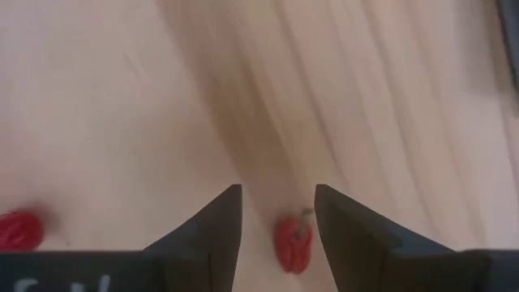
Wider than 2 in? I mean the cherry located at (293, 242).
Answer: nope
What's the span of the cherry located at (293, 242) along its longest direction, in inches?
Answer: 1.3
